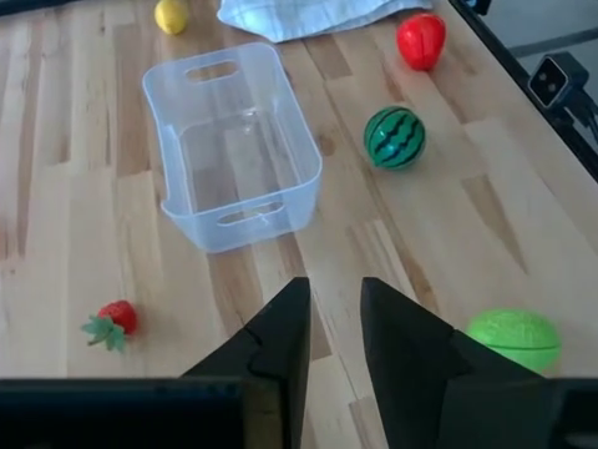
Input: To set a sponge in the same half of the image as the striped watermelon, should the robot put it in the left or right half?
Output: Right
Input: If this shot were printed on clear film and looked at from the front, would the striped watermelon appear on the left or right of the strawberry at pixel 112,324?
Output: Right
